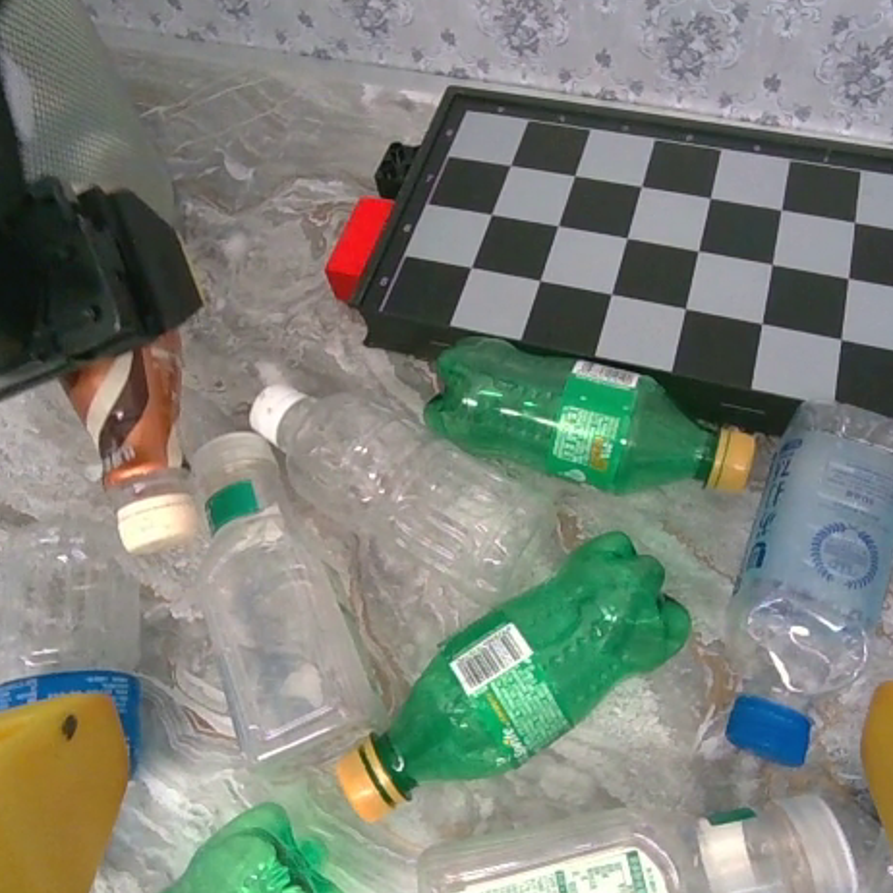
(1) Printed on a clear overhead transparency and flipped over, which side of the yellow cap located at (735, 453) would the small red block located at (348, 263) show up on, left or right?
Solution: right
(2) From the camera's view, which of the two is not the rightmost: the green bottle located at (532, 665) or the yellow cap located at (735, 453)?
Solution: the green bottle
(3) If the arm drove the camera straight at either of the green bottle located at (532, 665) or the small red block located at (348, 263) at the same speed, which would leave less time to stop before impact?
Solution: the green bottle
